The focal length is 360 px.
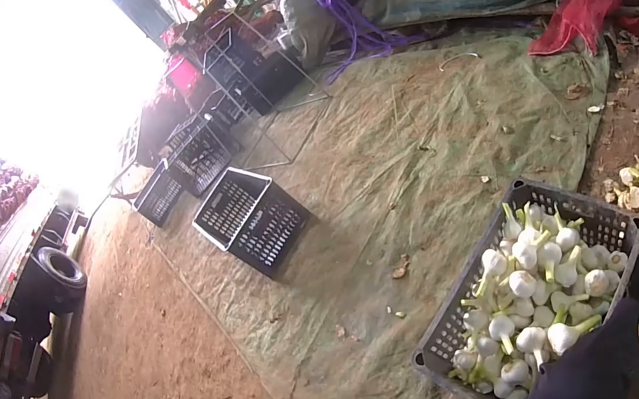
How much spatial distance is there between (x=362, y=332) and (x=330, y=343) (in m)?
0.11

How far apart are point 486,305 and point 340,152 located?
39.95 inches

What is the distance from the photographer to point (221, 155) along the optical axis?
236.0cm

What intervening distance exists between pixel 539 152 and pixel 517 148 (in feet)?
0.24

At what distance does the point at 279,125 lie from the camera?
2134 mm

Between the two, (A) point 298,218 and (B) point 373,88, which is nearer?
(A) point 298,218

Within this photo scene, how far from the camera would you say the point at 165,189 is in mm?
2600

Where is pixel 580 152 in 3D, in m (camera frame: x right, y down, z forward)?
(0.738, -0.162, 0.831)

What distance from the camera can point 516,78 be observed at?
1165mm

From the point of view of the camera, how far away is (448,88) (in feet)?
4.56

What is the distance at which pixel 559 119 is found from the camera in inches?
37.29

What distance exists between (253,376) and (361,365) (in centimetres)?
44.1

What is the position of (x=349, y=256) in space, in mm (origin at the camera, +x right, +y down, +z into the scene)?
(95, 181, 1129)

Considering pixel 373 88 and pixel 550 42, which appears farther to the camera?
pixel 373 88

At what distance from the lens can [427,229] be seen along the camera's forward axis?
100.2 centimetres

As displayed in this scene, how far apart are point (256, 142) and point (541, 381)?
2.07 metres

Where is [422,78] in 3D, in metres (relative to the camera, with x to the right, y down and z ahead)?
(0.454, -0.573, 1.559)

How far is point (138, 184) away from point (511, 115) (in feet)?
12.94

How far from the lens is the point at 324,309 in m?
1.07

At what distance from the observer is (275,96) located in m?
2.42
